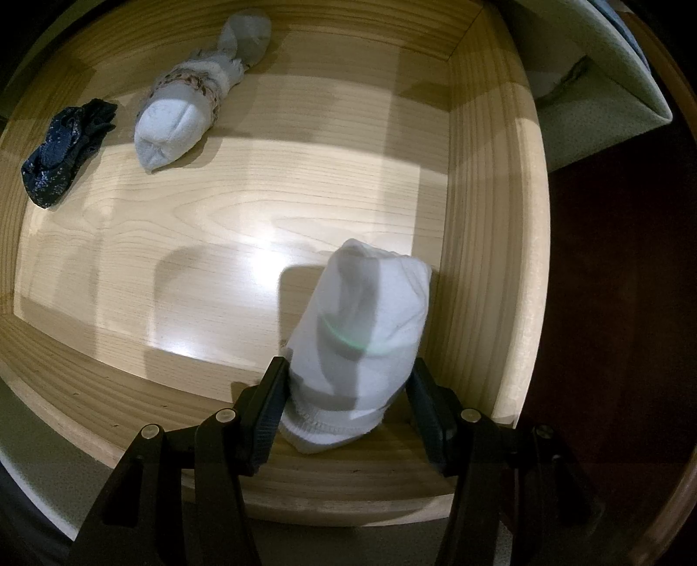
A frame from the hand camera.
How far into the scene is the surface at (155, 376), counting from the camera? 12.8cm
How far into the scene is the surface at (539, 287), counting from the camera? 7.9cm
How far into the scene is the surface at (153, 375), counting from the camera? 12.8cm
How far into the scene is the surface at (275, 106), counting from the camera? 12.5cm
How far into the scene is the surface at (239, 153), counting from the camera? 12.5cm
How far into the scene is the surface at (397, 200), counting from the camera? 13.5cm
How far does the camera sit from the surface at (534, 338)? 7.9cm
